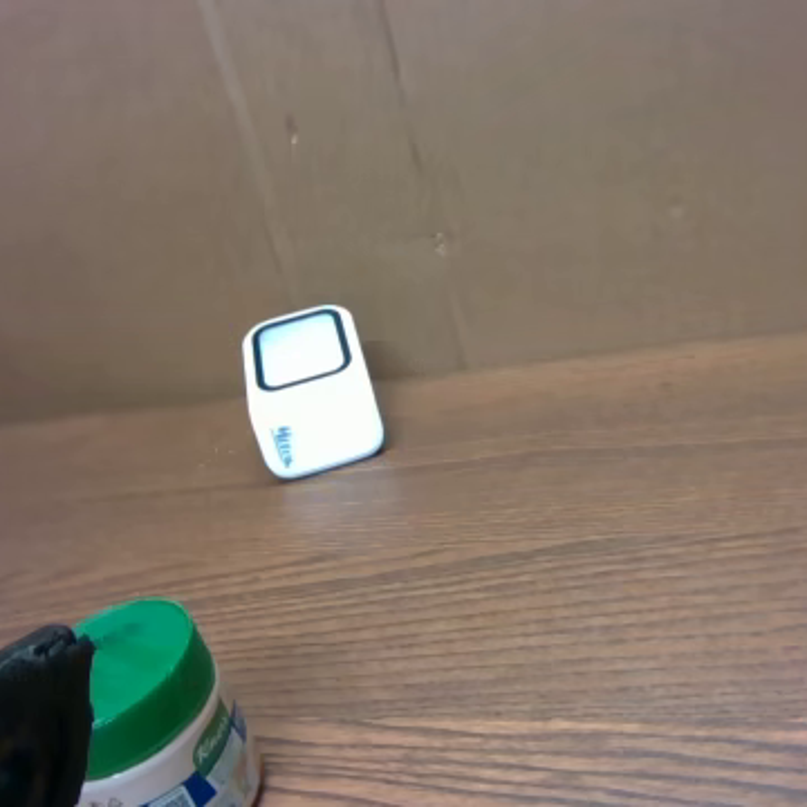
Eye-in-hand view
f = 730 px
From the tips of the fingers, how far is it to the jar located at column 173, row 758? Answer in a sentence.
The separation between the fingertips and the jar located at column 173, row 758 measures 0.213 meters.
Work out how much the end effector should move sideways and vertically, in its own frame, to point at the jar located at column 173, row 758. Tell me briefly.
Move the gripper 0.107 meters left and 0.150 meters down.
